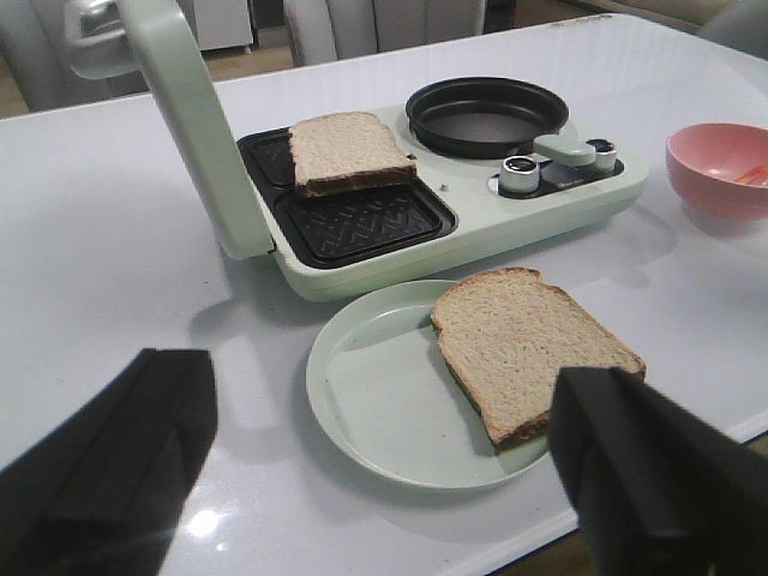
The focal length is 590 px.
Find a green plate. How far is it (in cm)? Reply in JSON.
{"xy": [388, 401], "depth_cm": 40.5}
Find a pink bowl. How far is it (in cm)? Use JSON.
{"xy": [711, 156], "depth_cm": 61.2}
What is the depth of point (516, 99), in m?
0.661
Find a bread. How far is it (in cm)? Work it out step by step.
Location: (510, 329)
Edge pixels: (457, 381), (585, 311)
Size in the image = sqrt((585 - 457)**2 + (381 - 311)**2) = 146 px
Actual size ~ 10.8 cm
Distance = focal length * actual size / size in the image = 590 * 10.8 / 146 = 43.6 cm
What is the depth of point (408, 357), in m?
0.437
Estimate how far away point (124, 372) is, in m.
0.096
